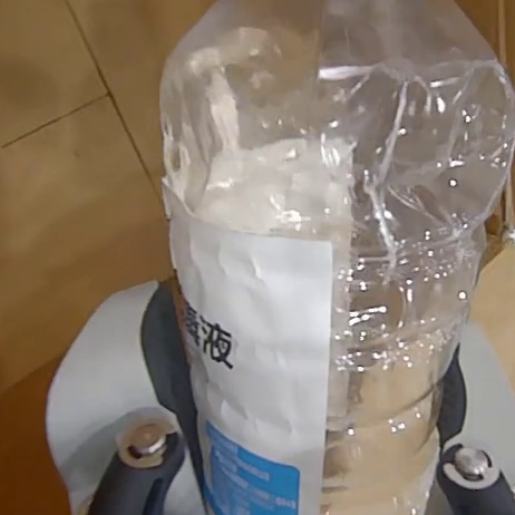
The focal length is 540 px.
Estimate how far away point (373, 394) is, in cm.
9.7
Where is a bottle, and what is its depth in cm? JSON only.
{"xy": [340, 118], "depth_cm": 7.9}
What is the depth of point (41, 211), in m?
0.269
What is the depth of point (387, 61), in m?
0.079
